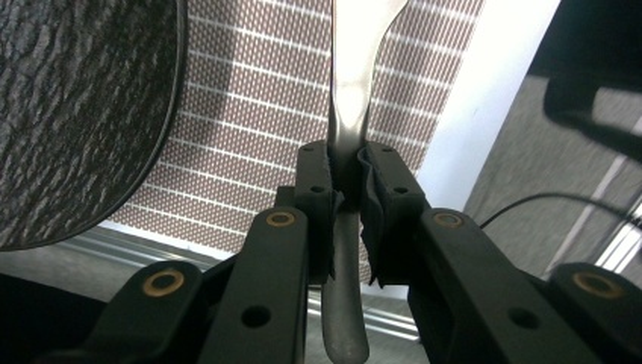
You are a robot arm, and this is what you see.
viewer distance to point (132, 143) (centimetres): 12.7
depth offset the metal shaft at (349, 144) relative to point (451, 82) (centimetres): -3.0
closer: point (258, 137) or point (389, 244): point (389, 244)
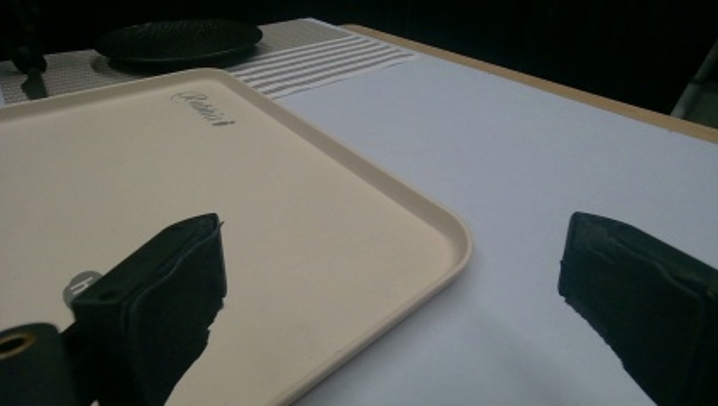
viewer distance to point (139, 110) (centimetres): 34.6
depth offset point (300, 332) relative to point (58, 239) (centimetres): -4.5
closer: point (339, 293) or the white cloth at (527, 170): point (339, 293)
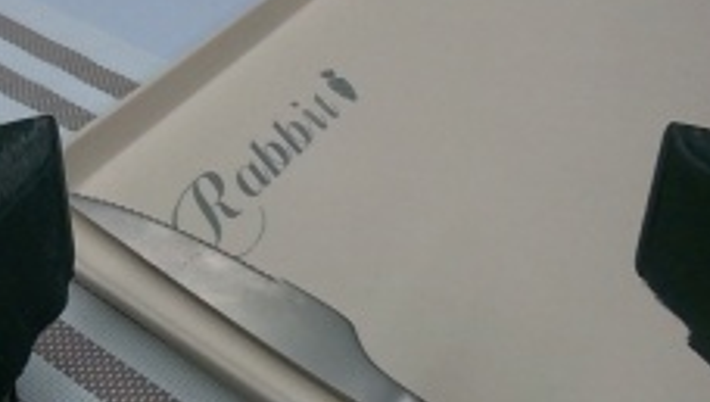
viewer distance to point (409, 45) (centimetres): 28.1
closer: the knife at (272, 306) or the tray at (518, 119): knife
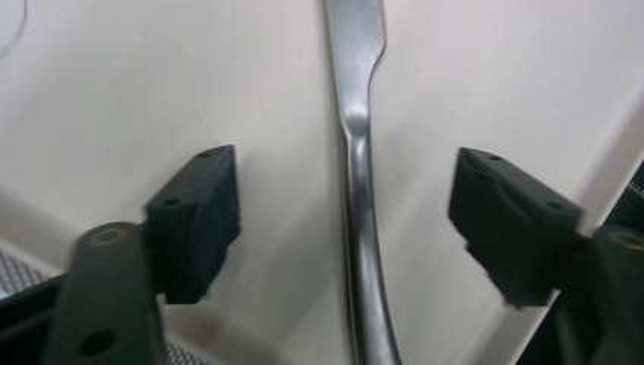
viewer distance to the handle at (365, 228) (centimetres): 11.5
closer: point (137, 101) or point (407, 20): point (137, 101)
